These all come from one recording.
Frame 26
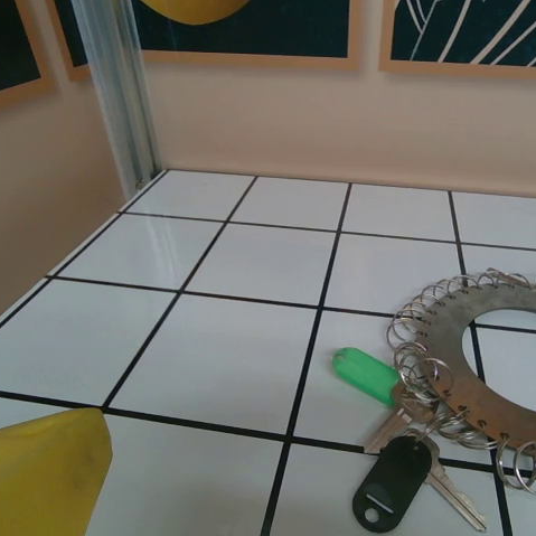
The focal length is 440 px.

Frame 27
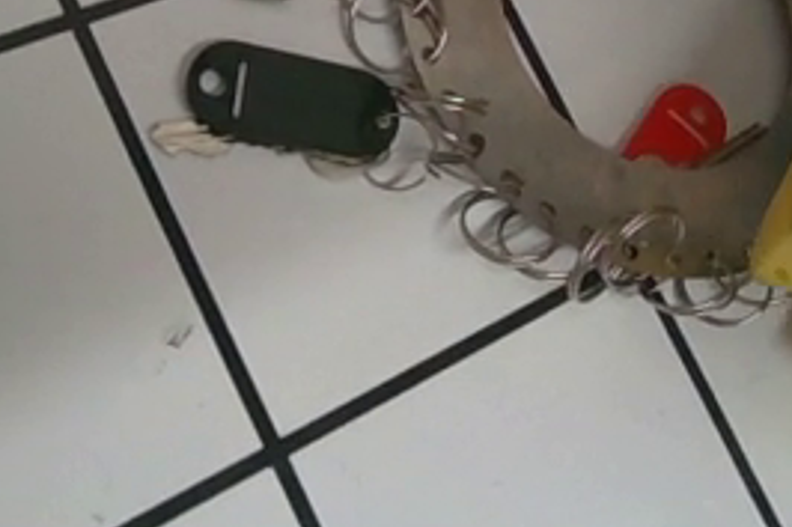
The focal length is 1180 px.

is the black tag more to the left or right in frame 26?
right

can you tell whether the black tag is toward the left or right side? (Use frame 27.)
left

